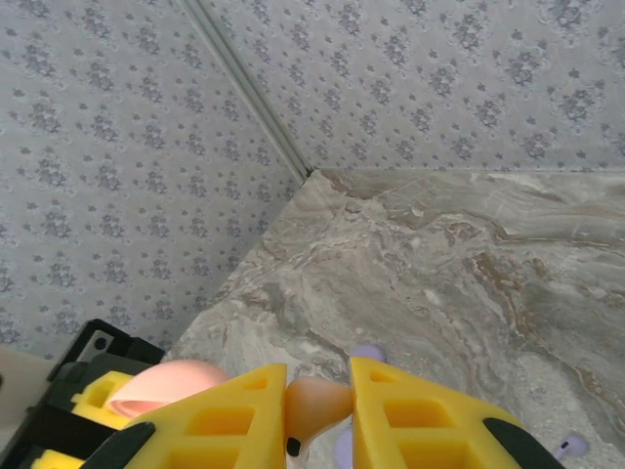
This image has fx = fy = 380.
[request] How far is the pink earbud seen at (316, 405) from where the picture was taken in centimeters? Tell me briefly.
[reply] 8.5 centimeters, roughly.
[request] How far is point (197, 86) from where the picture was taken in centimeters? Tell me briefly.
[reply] 77.5 centimeters, roughly.
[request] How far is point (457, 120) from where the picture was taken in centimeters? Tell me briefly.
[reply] 62.2 centimeters, roughly.
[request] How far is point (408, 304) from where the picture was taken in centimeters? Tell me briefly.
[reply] 53.8 centimeters, roughly.
